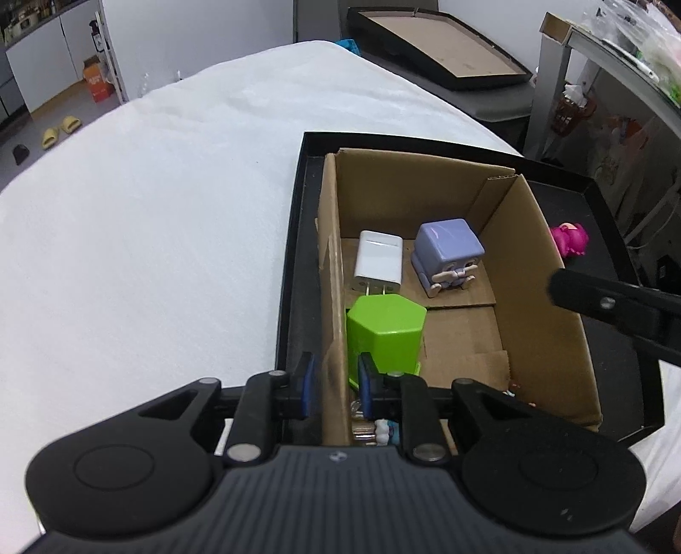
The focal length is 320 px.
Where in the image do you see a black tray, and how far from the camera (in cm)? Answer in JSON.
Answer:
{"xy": [293, 238], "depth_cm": 26.2}

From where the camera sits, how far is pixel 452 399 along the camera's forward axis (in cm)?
9.2

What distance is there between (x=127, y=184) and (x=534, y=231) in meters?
0.422

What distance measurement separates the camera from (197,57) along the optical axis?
1.047 m

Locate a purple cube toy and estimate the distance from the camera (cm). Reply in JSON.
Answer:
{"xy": [447, 255], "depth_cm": 21.5}

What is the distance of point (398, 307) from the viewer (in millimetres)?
185

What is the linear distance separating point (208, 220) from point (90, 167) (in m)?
0.256

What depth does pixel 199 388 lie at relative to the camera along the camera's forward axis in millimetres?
88

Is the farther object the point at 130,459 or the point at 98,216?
the point at 98,216

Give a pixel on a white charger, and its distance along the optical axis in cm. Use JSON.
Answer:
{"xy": [378, 265], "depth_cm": 23.4}

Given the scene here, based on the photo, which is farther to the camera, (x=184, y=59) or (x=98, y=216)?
(x=184, y=59)

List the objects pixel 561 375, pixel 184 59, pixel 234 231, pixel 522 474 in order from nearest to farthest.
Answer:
pixel 522 474 < pixel 561 375 < pixel 234 231 < pixel 184 59

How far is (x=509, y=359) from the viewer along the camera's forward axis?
0.219 metres

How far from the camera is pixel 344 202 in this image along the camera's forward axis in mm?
235

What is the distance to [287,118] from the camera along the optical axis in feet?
1.247

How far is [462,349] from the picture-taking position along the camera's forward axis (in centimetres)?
23.1

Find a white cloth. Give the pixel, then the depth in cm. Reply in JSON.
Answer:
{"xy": [149, 221], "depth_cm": 28.3}

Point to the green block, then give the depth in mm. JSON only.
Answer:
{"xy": [385, 330], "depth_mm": 170}

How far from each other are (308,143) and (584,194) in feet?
1.278

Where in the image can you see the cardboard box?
(549, 298)

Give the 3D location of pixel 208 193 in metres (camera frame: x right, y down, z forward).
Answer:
(-0.135, -0.095, 0.305)

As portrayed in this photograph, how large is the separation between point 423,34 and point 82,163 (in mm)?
774

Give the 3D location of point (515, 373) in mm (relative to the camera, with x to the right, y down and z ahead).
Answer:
(138, 69, 210)
